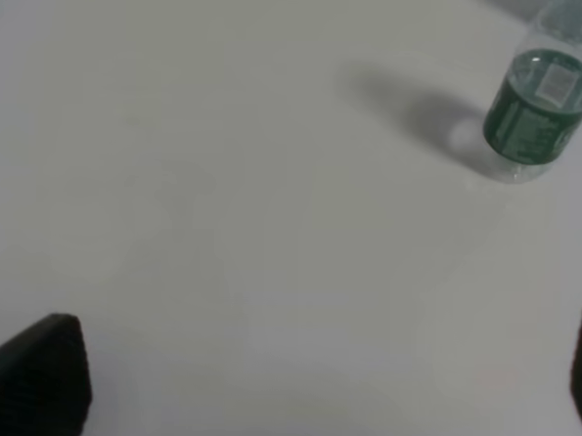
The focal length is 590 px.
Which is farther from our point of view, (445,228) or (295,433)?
(445,228)

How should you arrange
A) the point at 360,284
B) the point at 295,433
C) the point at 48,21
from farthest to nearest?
the point at 48,21 → the point at 360,284 → the point at 295,433

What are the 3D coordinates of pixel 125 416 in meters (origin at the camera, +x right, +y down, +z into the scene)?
(-0.079, 0.095, 0.285)

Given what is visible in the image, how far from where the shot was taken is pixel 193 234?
0.355 m

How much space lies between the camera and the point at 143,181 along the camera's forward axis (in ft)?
1.237

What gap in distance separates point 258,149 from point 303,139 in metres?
0.033

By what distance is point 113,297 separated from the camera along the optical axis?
1.063 feet

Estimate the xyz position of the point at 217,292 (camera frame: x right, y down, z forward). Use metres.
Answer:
(-0.041, 0.042, 0.331)

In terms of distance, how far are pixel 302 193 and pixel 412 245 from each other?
77 mm

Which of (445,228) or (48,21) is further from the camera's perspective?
(48,21)

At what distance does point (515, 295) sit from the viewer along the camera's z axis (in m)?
0.347

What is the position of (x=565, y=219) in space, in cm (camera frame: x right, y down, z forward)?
(17.8, 0.1, 38.7)

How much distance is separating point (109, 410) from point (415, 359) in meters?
0.157

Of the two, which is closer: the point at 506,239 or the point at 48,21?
the point at 506,239

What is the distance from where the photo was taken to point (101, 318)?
12.44 inches

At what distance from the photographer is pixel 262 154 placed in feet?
1.313

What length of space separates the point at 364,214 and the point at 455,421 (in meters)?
0.134

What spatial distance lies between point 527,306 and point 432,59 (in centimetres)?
22.7

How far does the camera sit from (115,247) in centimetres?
34.4

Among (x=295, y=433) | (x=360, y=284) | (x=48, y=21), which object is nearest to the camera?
(x=295, y=433)

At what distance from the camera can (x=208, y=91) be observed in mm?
435

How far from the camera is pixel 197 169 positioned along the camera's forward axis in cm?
38.7

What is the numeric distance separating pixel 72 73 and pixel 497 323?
1.097 ft
